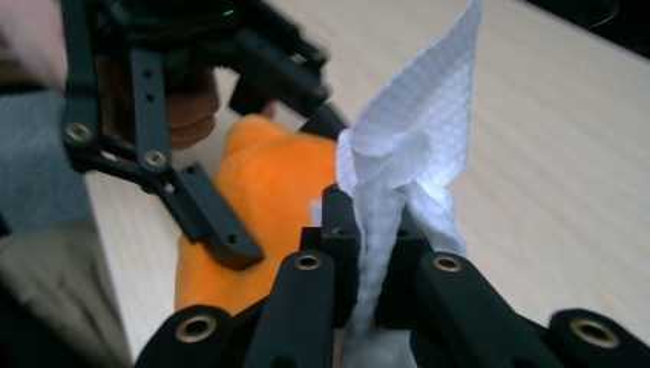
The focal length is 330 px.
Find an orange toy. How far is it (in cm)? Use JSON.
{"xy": [273, 175], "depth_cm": 11.2}
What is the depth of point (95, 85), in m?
0.112
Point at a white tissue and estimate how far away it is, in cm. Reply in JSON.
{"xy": [402, 144], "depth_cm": 9.3}
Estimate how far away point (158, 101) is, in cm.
11.8
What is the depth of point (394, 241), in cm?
7.8
